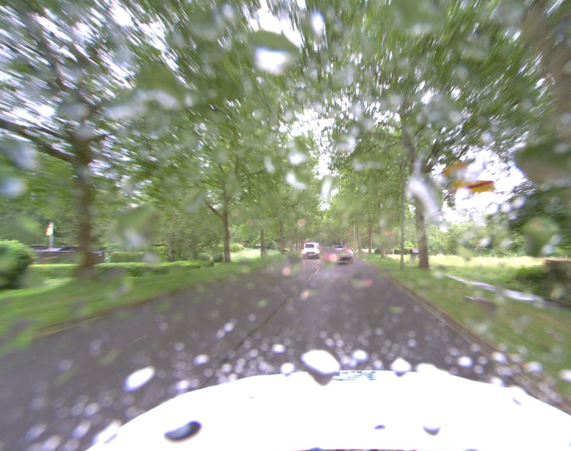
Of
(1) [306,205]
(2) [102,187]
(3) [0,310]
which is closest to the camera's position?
(3) [0,310]

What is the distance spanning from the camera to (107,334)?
6716 mm

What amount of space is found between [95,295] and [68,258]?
1448 inches

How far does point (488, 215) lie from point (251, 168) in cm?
1621

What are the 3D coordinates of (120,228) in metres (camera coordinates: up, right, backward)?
(-0.40, -16.78, -39.58)

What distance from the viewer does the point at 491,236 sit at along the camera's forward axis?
19.4m

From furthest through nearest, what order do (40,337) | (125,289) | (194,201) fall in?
(194,201) → (125,289) → (40,337)

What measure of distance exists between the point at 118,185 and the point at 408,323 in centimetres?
1583

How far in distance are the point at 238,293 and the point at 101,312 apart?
3775 mm

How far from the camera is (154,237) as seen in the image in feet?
121

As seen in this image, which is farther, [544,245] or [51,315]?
[544,245]

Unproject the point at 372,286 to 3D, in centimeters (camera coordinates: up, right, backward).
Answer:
(-220, 323, -1209)

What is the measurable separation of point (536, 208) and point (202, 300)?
44.7 ft

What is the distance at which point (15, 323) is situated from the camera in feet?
23.2

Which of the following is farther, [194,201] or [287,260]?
[194,201]

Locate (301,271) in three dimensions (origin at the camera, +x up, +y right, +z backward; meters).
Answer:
(-2.71, 1.10, -20.30)

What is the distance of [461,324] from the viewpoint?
5808 mm

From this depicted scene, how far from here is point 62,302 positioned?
914 centimetres

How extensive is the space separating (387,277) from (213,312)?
9772 millimetres

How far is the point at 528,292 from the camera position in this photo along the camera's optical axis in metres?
17.4

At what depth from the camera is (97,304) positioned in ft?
29.3

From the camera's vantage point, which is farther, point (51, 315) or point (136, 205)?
point (136, 205)

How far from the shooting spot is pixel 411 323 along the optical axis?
630 cm
